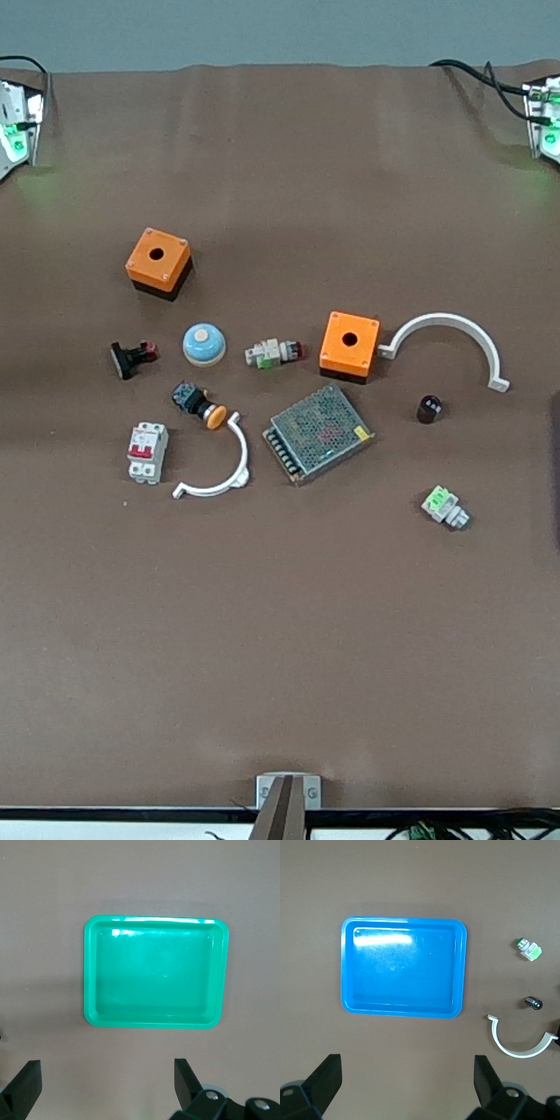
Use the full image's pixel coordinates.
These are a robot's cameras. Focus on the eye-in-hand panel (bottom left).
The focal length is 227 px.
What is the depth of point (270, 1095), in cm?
60.1
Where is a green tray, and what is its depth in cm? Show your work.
Pixel: (153, 1024)
Endpoints: (83, 970), (224, 975)
Size in the image = √((224 − 83)² + (975 − 970)²) = 141 px
Real size ≈ 33.0 cm
Depth = focal length × real size ÷ size in the image = 227 × 33.0 ÷ 141 = 53.1 cm
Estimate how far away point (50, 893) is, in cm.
52.3
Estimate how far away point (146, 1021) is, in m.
0.547
